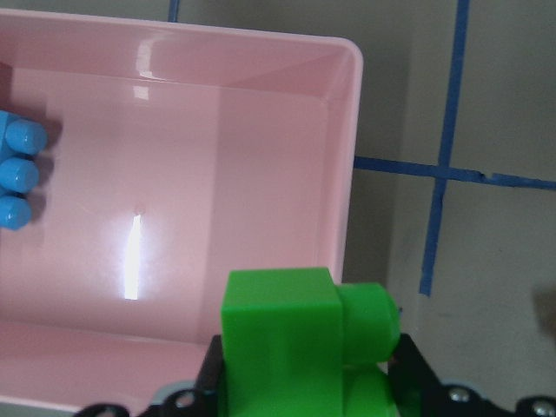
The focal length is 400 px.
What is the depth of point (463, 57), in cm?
33.2
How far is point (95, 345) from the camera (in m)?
0.331
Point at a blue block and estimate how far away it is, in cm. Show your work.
Pixel: (22, 135)
Edge pixels: (23, 118), (23, 225)
Size in pixels = 225 - 118 = 107 px
Actual size: about 8.8 cm
Distance = focal length * actual size / size in pixels = 400 * 8.8 / 107 = 32.9 cm
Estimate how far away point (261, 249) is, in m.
0.342
